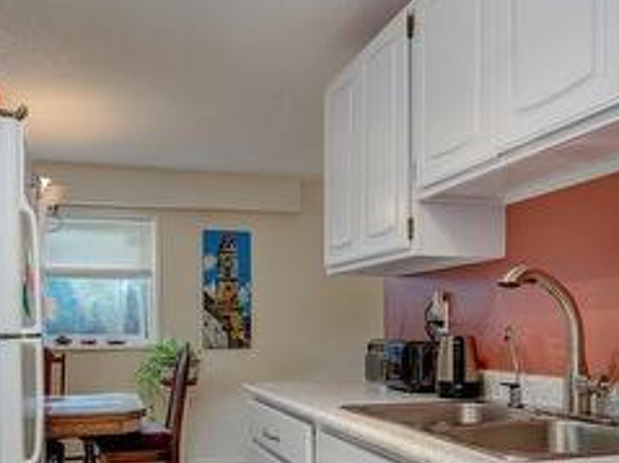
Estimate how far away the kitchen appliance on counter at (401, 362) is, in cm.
231.7
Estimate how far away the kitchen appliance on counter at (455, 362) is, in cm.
210.5
